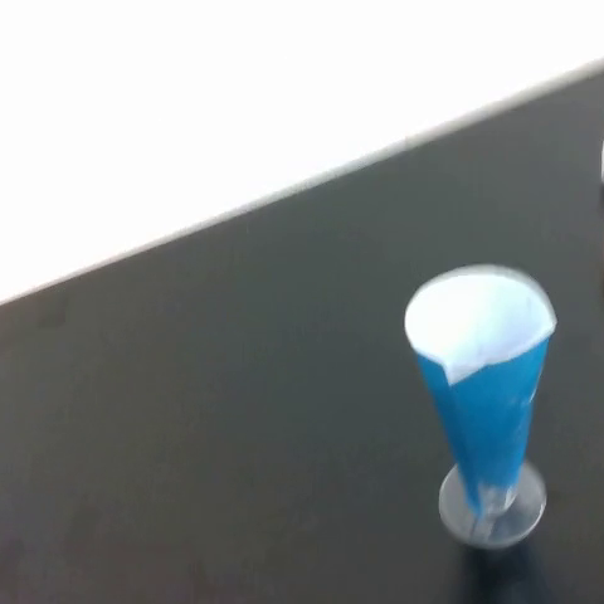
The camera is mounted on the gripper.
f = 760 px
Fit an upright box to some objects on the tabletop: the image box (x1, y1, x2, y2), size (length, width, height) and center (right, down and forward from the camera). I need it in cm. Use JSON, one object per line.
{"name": "blue glass", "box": [405, 266, 555, 547], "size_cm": [5.6, 5.5, 13.2], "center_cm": [8.4, 5.5, 34.2]}

